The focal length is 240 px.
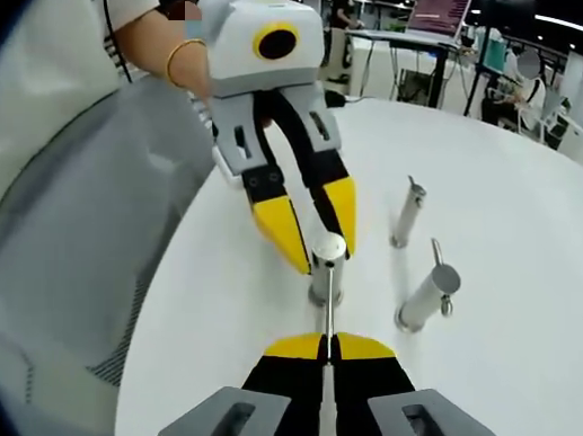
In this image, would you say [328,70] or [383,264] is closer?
[383,264]

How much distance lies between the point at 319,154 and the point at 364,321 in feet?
0.400

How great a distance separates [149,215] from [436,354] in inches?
12.31

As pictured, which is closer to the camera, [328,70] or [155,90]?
[155,90]

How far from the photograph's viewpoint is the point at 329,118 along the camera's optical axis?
0.511ft

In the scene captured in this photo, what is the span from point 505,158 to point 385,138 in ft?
0.878

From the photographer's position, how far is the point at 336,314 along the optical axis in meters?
0.163

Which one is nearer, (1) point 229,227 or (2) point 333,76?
(1) point 229,227

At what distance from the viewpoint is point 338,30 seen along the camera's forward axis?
2.585 metres

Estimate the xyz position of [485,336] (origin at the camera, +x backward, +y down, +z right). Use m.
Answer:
(-0.127, 0.097, 0.154)

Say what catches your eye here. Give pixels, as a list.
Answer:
- thin cotter pin (330, 303)

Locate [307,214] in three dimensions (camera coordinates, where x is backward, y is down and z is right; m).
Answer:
(-0.236, -0.003, 0.016)

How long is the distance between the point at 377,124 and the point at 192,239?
0.348 m

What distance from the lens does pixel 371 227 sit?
0.720ft

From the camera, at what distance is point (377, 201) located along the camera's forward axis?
244mm

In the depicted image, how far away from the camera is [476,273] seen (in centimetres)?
17.0

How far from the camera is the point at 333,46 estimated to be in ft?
9.278

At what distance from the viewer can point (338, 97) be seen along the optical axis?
433 millimetres
